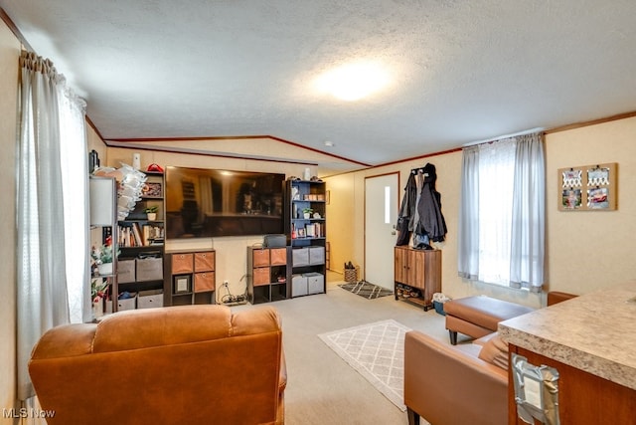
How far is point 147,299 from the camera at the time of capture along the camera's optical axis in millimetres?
3619

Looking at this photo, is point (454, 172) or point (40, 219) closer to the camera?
point (40, 219)

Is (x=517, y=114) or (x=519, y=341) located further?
(x=517, y=114)

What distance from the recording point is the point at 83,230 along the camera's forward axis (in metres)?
2.08

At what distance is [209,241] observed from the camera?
4371 millimetres

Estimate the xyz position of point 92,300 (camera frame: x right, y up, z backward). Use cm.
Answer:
(-182, -71, -237)

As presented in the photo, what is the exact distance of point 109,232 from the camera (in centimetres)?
319

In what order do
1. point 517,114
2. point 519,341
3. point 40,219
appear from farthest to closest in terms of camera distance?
point 517,114 > point 40,219 > point 519,341

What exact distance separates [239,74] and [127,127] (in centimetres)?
186

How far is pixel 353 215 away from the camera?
6129mm

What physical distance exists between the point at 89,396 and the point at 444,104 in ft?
9.74

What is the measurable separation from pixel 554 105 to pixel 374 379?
2.71 m

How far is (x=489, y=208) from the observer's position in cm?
362

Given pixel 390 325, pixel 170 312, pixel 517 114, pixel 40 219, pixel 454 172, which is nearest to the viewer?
pixel 170 312

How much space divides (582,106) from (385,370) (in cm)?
277

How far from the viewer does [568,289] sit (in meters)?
2.97

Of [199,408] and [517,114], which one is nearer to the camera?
[199,408]

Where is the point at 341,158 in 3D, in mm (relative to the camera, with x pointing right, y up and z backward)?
(404, 927, -5055)

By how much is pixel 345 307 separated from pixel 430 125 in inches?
103

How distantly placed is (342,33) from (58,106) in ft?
5.55

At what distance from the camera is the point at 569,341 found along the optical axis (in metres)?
0.70

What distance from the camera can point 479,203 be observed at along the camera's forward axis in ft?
12.2

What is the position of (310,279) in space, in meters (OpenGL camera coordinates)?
(-0.12, -1.08, -4.74)
